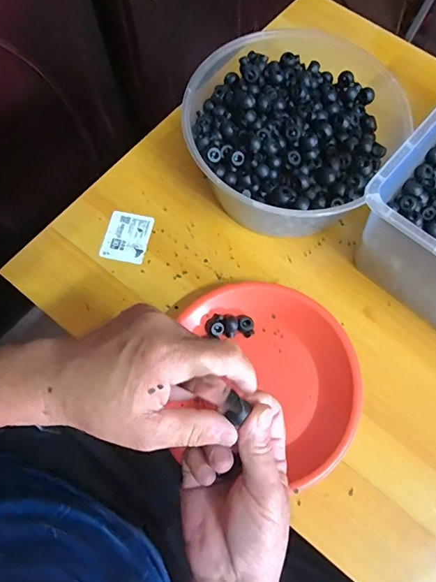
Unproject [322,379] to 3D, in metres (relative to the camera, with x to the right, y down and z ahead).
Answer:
(0.104, 0.087, 0.414)

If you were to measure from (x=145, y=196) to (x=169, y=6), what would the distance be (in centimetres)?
31.3

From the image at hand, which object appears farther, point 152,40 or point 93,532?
point 152,40

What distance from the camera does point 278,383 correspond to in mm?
427

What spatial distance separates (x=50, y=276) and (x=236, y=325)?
20.9 centimetres

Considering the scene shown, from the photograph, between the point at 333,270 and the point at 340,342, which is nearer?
the point at 340,342

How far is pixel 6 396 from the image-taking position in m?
0.277

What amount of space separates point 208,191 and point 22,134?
1.213 feet

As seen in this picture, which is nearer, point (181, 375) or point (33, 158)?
point (181, 375)

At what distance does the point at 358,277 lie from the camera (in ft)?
1.531

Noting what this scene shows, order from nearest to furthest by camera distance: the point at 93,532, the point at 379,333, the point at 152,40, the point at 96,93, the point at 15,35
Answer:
the point at 93,532, the point at 379,333, the point at 15,35, the point at 152,40, the point at 96,93

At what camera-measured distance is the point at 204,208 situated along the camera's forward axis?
0.487 meters

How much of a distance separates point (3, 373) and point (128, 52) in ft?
1.768

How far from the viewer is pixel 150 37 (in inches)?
24.17

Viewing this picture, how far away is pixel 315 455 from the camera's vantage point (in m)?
0.382

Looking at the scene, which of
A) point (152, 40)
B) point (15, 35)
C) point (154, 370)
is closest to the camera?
point (154, 370)

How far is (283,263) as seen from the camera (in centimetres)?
46.4

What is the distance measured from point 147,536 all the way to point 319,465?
19.5 centimetres

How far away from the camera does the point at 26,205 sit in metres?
0.789

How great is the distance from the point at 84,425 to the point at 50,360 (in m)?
0.052

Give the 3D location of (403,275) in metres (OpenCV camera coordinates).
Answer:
(0.188, -0.016, 0.417)

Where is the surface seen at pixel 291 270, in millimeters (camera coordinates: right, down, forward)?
(82, -23, 463)

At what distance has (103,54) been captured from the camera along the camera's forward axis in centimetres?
63.5
